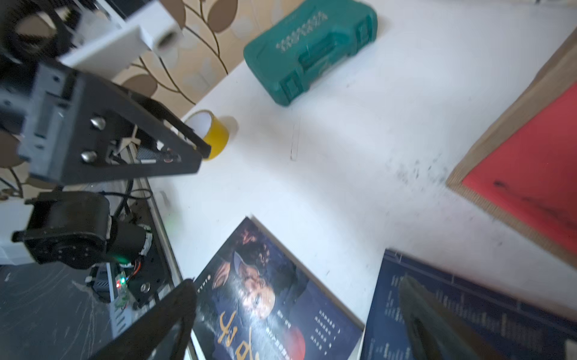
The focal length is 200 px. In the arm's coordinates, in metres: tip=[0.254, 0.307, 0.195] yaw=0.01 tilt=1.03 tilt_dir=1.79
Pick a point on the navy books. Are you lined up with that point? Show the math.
Navy books: pixel (468, 311)
Where the gripper would land if lowered vertically: (341, 299)
Error right in the image ≈ 0.121 m
Error up in the image ≈ -0.009 m
Image right, in the arm's axes = (cos(yaw), sin(yaw)) = (cos(0.01), sin(0.01)) = (1.000, 0.010)
Image up, in the arm's axes = (-sin(yaw), cos(yaw)) = (-0.010, 1.000)
Move = error right × image right + error up × image up = 0.121 × (1.000, 0.010) + (-0.009) × (-0.010, 1.000) = (0.121, -0.008) m
Target = tip + move = (0.254, 0.307) + (0.121, -0.008) = (0.375, 0.299) m
Length of the move = √(0.121² + (-0.008)²) = 0.121 m
Lined up (within 0.02 m)? 0.121 ≥ 0.02, so no
